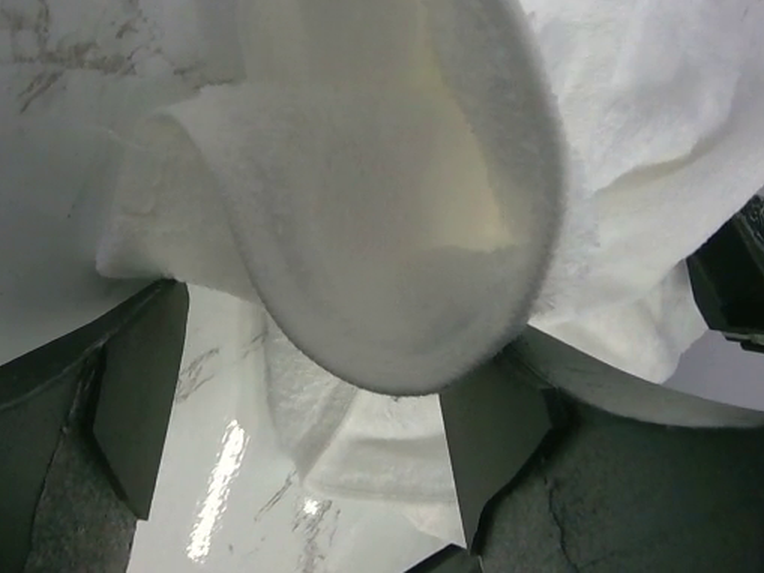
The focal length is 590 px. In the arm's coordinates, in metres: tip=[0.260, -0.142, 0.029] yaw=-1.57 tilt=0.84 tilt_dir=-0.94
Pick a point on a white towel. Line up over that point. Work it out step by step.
White towel: at (671, 144)
Going straight down, the gripper lands at: (245, 255)
Error right in the image ≈ 0.201 m
Error up in the image ≈ 0.001 m
Image right, in the arm's axes = (cos(yaw), sin(yaw)) = (cos(-1.57), sin(-1.57)) = (0.001, -1.000)
Image up, in the arm's axes = (-sin(yaw), cos(yaw)) = (1.000, 0.001)
Move = error right × image right + error up × image up = 0.201 × (0.001, -1.000) + 0.001 × (1.000, 0.001) = (0.001, -0.201) m
Target = tip + move = (0.260, -0.142) + (0.001, -0.201) = (0.261, -0.343) m
Distance to move = √(0.001² + (-0.201)²) = 0.201 m
Lined up already (within 0.02 m)? 0.201 ≥ 0.02, so no
